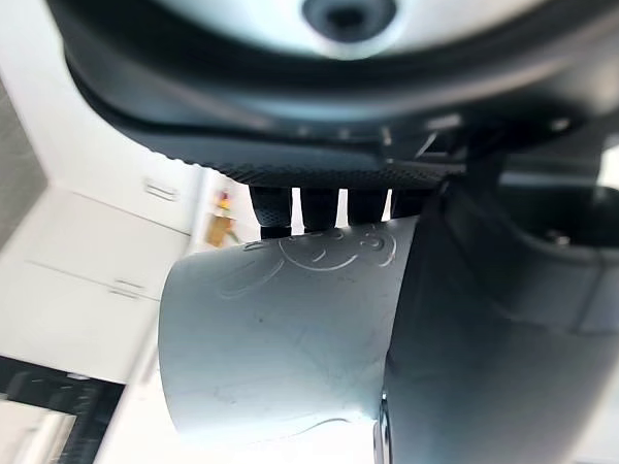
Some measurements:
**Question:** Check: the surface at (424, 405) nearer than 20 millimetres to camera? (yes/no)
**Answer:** no

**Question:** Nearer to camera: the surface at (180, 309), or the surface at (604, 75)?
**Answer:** the surface at (604, 75)

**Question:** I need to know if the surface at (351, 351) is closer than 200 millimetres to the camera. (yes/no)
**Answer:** yes

